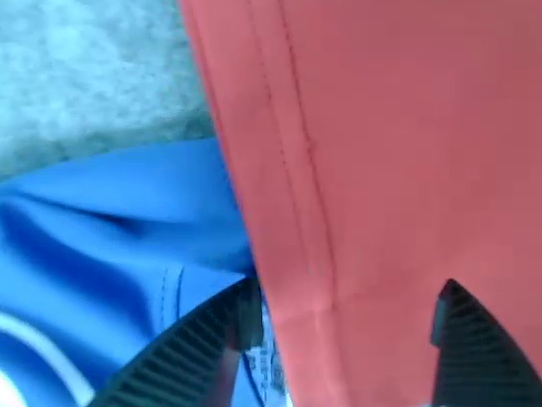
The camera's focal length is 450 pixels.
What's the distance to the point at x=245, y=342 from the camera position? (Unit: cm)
12.5 cm

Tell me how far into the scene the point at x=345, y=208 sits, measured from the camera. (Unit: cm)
13.0 cm

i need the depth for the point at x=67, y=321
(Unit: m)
0.126 m

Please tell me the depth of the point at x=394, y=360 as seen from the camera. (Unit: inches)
5.8 in

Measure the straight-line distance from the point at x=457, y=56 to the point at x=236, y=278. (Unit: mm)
87 mm

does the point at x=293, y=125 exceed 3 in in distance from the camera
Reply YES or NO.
YES

